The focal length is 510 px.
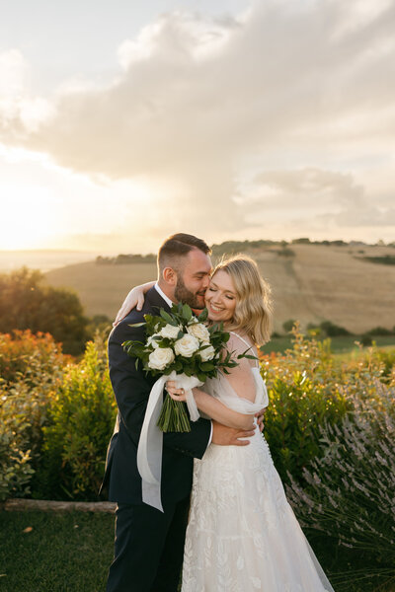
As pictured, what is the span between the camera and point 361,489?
13.3 feet

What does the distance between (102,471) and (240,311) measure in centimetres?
310

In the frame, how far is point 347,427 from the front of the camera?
4.88m

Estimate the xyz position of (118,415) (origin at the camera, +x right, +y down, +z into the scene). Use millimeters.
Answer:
(-514, 786, 3363)

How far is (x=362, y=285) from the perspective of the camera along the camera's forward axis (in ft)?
99.0

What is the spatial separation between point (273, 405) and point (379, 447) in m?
1.10

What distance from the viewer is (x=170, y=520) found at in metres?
3.11

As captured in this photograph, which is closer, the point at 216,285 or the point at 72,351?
the point at 216,285

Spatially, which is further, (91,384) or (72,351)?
(72,351)

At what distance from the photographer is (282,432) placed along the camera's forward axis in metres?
4.95

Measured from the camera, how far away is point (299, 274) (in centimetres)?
3022

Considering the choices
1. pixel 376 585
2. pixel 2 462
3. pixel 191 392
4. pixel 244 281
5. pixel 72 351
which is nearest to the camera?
pixel 191 392

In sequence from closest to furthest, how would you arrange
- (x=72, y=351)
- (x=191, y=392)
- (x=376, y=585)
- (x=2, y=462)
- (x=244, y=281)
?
(x=191, y=392)
(x=244, y=281)
(x=376, y=585)
(x=2, y=462)
(x=72, y=351)

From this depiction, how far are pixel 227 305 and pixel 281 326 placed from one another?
51.9ft

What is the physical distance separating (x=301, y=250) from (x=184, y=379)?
31530 millimetres

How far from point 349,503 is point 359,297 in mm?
25558

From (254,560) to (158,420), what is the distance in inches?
38.5

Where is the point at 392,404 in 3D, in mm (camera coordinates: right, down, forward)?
(1791, 993, 4715)

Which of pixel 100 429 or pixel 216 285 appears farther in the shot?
pixel 100 429

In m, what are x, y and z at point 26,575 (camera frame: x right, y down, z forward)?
(-1.44, 2.36, 4.33)

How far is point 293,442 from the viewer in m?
4.97

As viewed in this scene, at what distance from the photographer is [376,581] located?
418 centimetres

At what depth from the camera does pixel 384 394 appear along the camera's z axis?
15.1 ft
